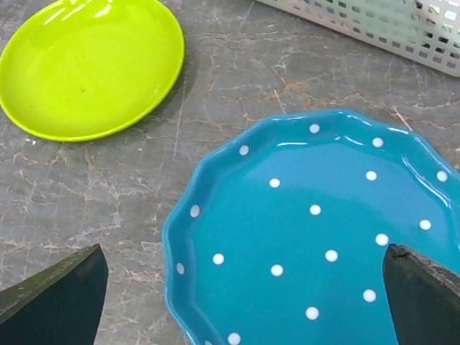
With the gripper fingers opening to 0.1 m, is the lime-green plate at (91,61) narrow enough to fit between them? Answer in JSON. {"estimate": false}
Imagine someone sliding the blue dotted scalloped plate at (330,184) over to the lime-green plate at (91,61). Right or left, in the image? Answer in JSON. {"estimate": "left"}
In the image, should the lime-green plate at (91,61) move up or down to reach the blue dotted scalloped plate at (330,184)? Answer in JSON. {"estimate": "down"}
